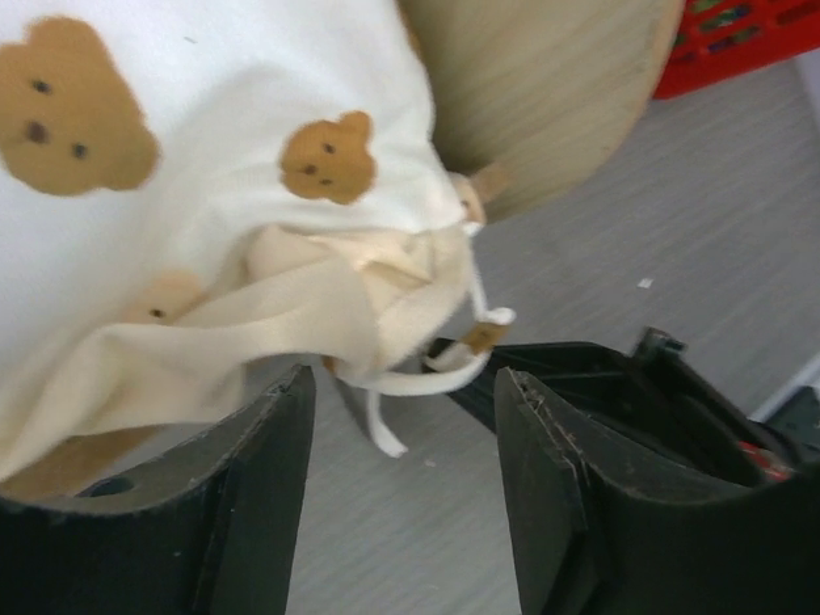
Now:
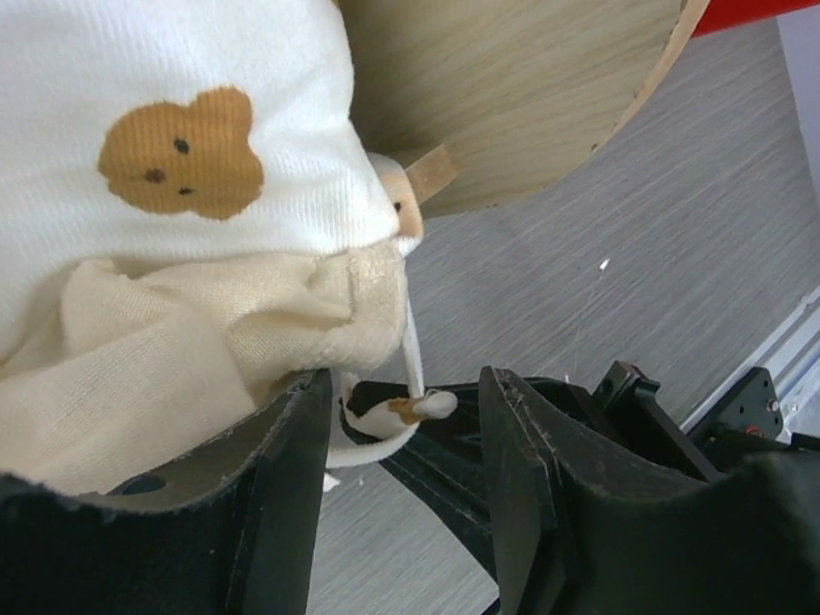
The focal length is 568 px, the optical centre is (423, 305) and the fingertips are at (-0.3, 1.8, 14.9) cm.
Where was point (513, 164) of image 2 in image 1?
[547, 170]
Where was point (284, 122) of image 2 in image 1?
[389, 137]
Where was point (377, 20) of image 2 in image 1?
[447, 75]
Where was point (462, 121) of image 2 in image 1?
[509, 143]
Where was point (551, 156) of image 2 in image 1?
[574, 161]
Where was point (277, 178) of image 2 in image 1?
[384, 175]
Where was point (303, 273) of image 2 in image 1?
[400, 244]
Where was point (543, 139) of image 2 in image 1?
[567, 148]
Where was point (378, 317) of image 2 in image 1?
[451, 280]
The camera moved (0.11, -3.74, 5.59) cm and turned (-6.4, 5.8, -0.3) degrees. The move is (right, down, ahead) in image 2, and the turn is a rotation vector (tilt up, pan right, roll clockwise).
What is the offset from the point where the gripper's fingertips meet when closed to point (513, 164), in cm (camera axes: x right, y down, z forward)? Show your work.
In image 1: (547, 170)
Lens distortion: small
Corrected for the turn = (547, 170) rotated by (6.4, -5.8, 0.3) degrees = (492, 104)
Shift in y = 104 - 164 = -60 px
Pixels from centre = 104 - 305 = -201 px
Depth = (focal length * move down - pixels from centre * move ahead) / shift = (568 * (-3.74) - (-201) * 5.59) / (-60) = (-2124.32 - (-1123.59)) / (-60) = -1000.73 / (-60) = 16.7 cm
Right of the camera = (x - centre x) * depth / focal length = (513 - 423) * 16.7 / 568 = 2.6 cm
Down from the camera = (y - centre y) * depth / focal length = (164 - 305) * 16.7 / 568 = -4.1 cm
Offset = (right, down, depth) - fingertips = (2.6, -4.1, 16.7) - (-0.3, 1.8, 14.9) = (2.9, -5.9, 1.8) cm
Between the fingers? no
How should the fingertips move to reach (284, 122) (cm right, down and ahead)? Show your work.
In image 1: (389, 137)
Lens distortion: small
Corrected for the turn = (389, 137) rotated by (6.4, -5.8, 0.3) degrees = (329, 63)
Shift in y = 63 - 122 = -59 px
Pixels from centre = 63 - 305 = -242 px
Depth = (focal length * move down - pixels from centre * move ahead) / shift = (568 * (-3.74) - (-242) * 5.59) / (-59) = (-2124.32 - (-1352.78)) / (-59) = -771.54 / (-59) = 13.1 cm
Right of the camera = (x - centre x) * depth / focal length = (284 - 423) * 13.1 / 568 = -3.2 cm
Down from the camera = (y - centre y) * depth / focal length = (122 - 305) * 13.1 / 568 = -4.2 cm
Offset = (right, down, depth) - fingertips = (-3.2, -4.2, 13.1) - (-0.3, 1.8, 14.9) = (-2.9, -6.0, -1.8) cm
Between the fingers? no
